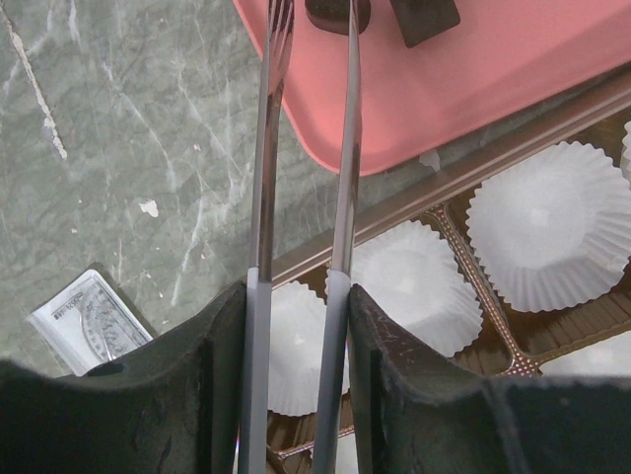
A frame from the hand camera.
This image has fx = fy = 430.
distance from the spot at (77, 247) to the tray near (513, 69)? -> approximately 0.294 m
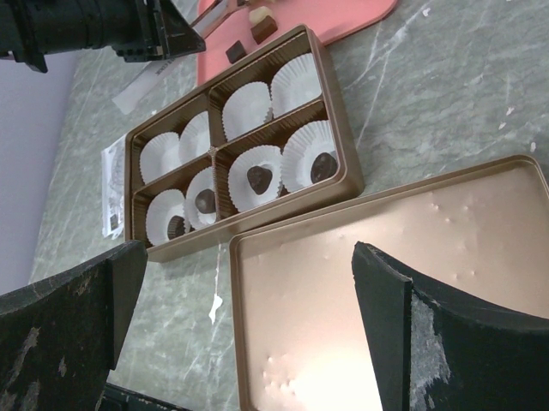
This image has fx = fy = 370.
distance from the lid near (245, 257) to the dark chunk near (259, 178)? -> approximately 0.098 m
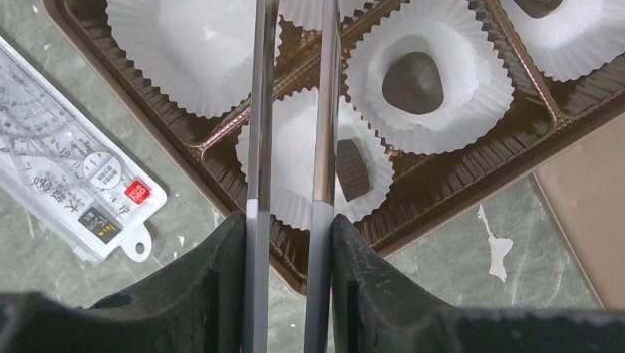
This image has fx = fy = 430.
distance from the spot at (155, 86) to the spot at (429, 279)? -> approximately 0.212 m
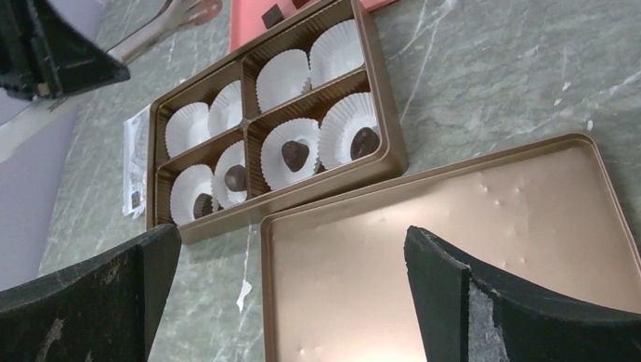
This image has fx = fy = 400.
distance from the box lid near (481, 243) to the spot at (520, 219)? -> approximately 0.036 m
